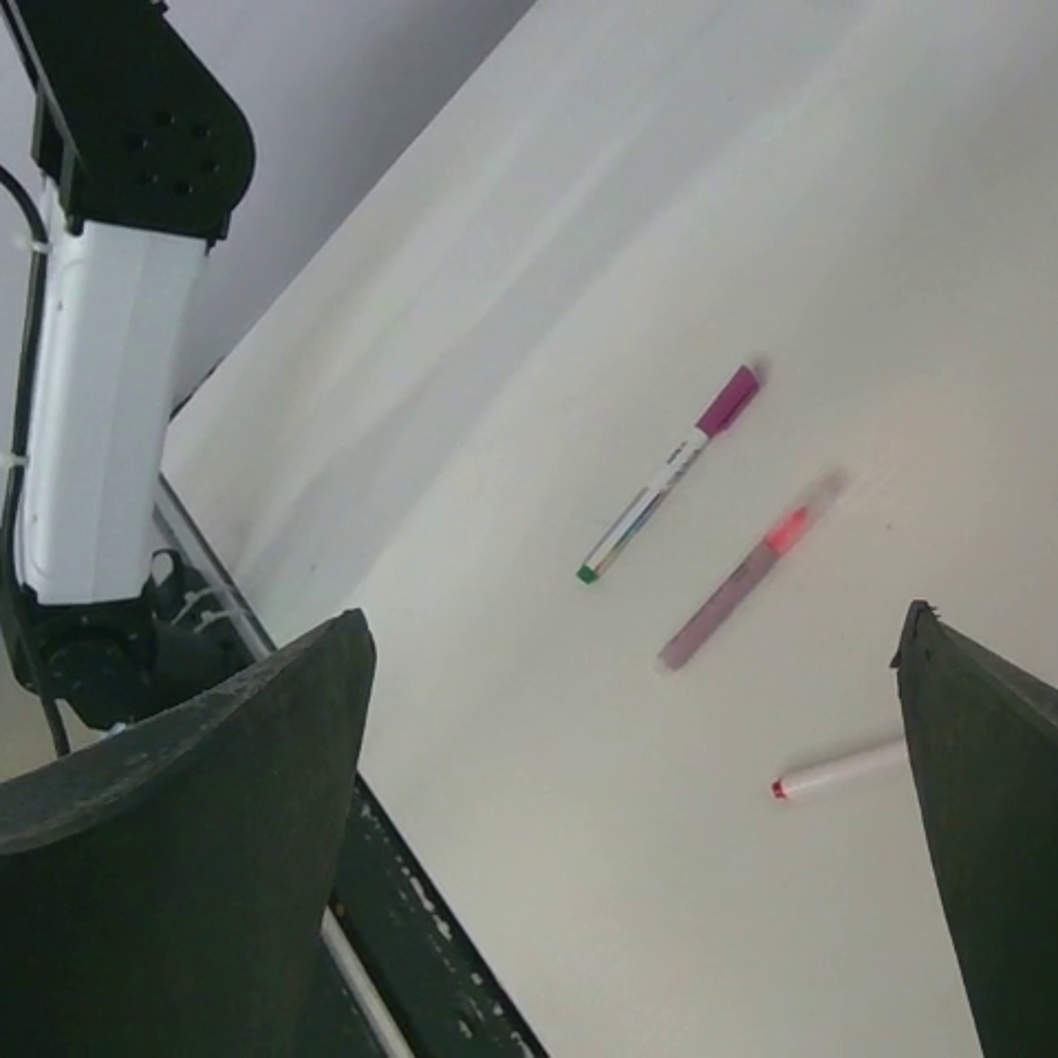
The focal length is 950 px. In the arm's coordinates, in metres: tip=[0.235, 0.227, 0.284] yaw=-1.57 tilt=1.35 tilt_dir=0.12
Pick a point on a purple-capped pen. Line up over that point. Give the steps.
Purple-capped pen: at (724, 408)
Where the gripper would land: (957, 831)
Gap right in the image ≈ -0.091 m
Gap up in the image ≈ 0.216 m
Image right, in the arm's axes = (cos(yaw), sin(yaw)) = (cos(-1.57), sin(-1.57)) = (0.001, -1.000)
Image up, in the arm's axes = (-sin(yaw), cos(yaw)) = (1.000, 0.001)
Move = gap right × image right + gap up × image up = -0.091 × (0.001, -1.000) + 0.216 × (1.000, 0.001) = (0.216, 0.091) m
New position = tip + move = (0.235, 0.227) + (0.216, 0.091) = (0.451, 0.318) m
Length of the move = √(0.216² + 0.091²) = 0.234 m
Lined up already (within 0.02 m)? 0.234 ≥ 0.02, so no
